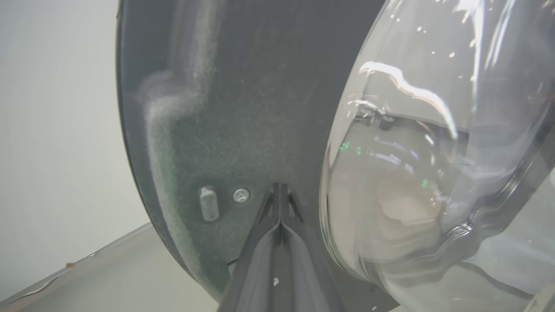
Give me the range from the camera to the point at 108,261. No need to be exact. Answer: 56 centimeters.
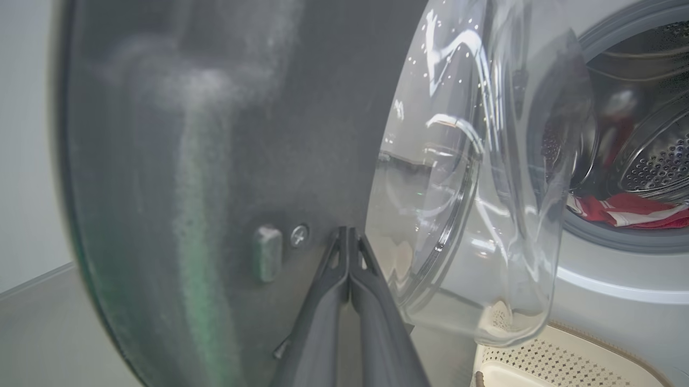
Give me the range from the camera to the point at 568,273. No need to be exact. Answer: 40 centimeters.
